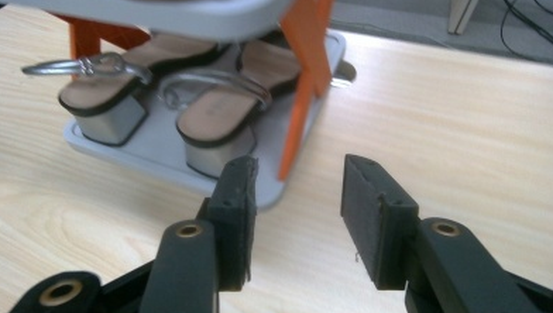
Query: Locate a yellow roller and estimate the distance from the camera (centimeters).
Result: Not in the image.
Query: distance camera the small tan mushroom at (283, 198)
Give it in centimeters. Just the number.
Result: No small tan mushroom in this image.
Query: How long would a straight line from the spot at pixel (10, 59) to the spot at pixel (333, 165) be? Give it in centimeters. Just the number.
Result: 45.6
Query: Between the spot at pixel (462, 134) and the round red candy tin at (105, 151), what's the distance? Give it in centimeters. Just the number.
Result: Round red candy tin not found.
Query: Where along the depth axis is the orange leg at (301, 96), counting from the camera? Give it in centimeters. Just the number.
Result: 24.2
